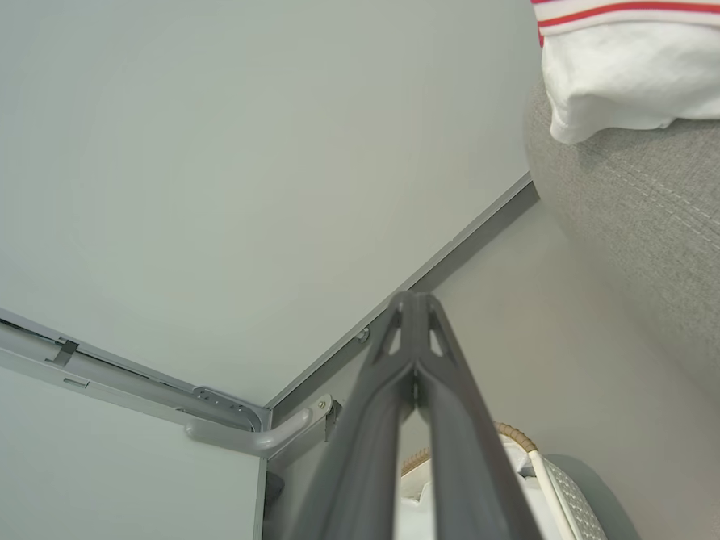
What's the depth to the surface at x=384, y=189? Close to 66 centimetres.
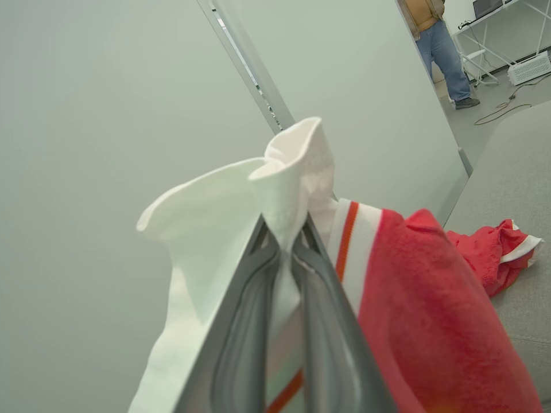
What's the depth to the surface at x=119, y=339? Close to 45 centimetres.
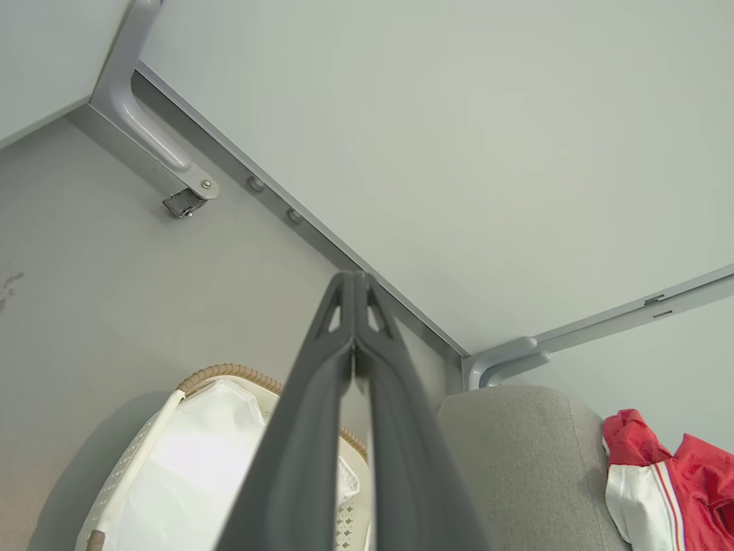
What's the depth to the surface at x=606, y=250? Close to 69 centimetres.
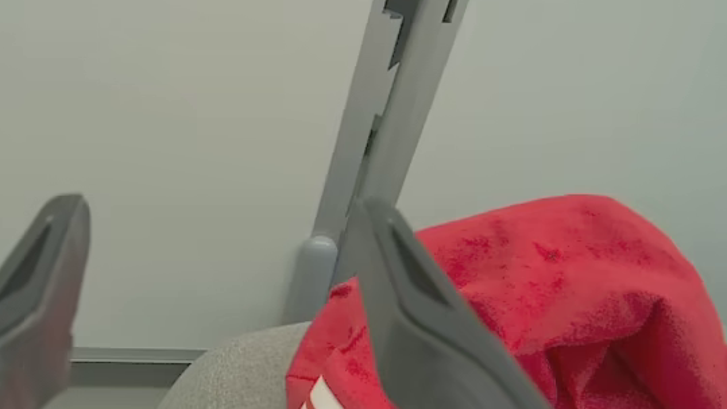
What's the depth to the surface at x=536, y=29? Close to 62 centimetres.
